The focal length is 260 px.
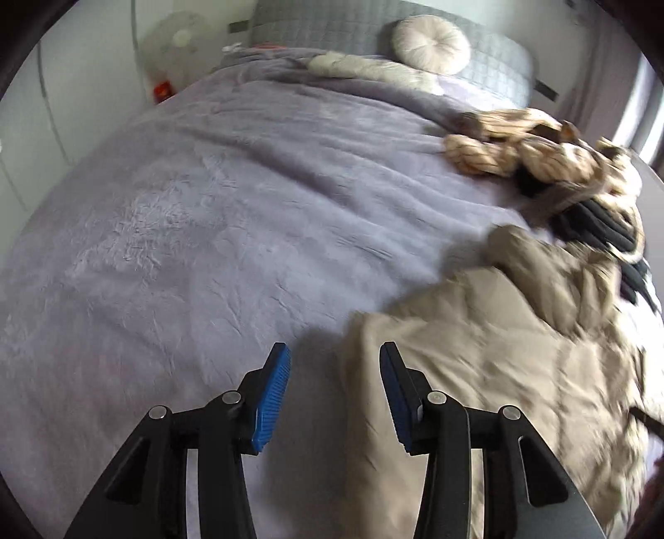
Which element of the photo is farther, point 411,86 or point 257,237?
point 411,86

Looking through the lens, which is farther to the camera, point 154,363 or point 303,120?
point 303,120

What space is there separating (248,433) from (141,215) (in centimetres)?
34.5

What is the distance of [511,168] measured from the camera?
39.1 cm

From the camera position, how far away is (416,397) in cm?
7.4

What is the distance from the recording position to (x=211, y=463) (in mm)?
46

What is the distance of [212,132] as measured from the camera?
436mm

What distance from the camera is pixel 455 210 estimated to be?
33.2cm

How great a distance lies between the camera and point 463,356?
0.521ft

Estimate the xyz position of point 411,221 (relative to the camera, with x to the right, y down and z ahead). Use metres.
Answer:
(0.098, -0.074, 0.305)

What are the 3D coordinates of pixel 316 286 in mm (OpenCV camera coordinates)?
(-17, 6, 235)

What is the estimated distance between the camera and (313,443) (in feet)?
0.514

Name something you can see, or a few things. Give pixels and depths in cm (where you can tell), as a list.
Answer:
- wide bed (233, 231): 26.7 cm
- grey quilted headboard (324, 29)
- round cream cushion (431, 43)
- tan striped garment (510, 149): 39.9 cm

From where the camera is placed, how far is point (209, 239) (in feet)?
0.844

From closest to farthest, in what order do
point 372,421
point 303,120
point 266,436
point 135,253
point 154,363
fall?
1. point 266,436
2. point 372,421
3. point 154,363
4. point 135,253
5. point 303,120

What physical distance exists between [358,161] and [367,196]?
0.309 ft

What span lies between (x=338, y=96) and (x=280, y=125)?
312 mm

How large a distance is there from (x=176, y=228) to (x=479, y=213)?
0.422 m
